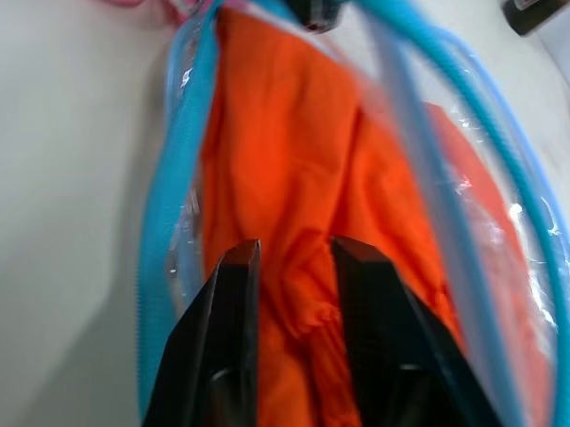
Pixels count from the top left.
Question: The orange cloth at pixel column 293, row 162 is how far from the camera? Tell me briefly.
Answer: 5.7 inches or so.

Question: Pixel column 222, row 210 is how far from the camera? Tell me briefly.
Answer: 4.9 inches or so.

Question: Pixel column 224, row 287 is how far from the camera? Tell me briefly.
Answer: 2.8 inches or so.

